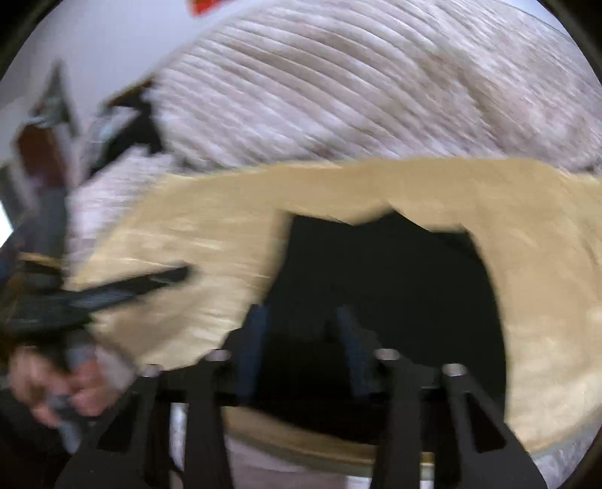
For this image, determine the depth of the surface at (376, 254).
20.9 centimeters from the camera.

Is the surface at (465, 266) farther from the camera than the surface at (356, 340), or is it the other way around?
The surface at (465, 266) is more distant.

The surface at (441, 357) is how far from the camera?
The camera is 12.5 centimeters from the surface at (441, 357).

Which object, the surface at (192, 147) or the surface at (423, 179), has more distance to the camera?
The surface at (192, 147) is further.

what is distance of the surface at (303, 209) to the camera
I'd say 30.5 centimeters.

